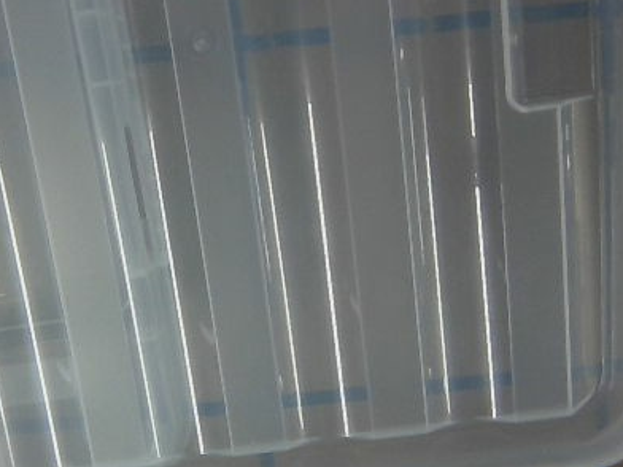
[request] What's the distance from my viewpoint to the spot at pixel (555, 448)?
[reply] approximately 33.4 cm
[request] please estimate depth for the spot at pixel (334, 150)
[reply] approximately 39.1 cm
[request] Given 20 cm, is the spot at pixel (390, 24) nearer the camera than that? (Y/N)
[reply] N
[request] What is the direct line distance between the spot at pixel (334, 150) and the spot at pixel (390, 24)?
[reply] approximately 7.0 cm
[request] For the log: distance between the spot at pixel (622, 118) and the spot at pixel (555, 448)?
[reply] approximately 14.6 cm
[request] For this image, determine the depth of the spot at pixel (622, 118).
[reply] approximately 32.2 cm
